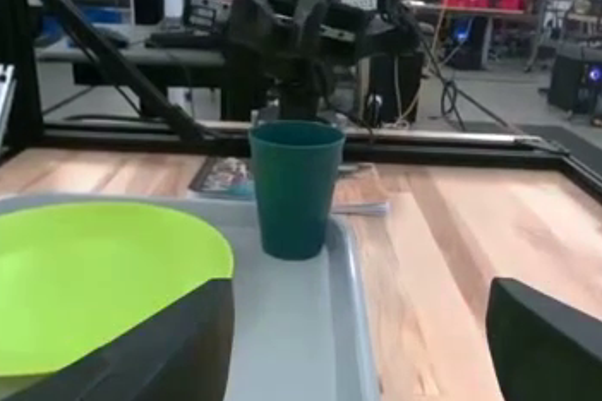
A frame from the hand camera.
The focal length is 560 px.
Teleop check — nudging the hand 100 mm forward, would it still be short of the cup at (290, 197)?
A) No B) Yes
B
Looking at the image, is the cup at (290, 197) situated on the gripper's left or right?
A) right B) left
B
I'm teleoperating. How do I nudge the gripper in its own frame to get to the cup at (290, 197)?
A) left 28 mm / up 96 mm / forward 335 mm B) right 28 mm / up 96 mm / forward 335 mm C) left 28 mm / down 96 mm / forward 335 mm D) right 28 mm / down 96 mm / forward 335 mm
C
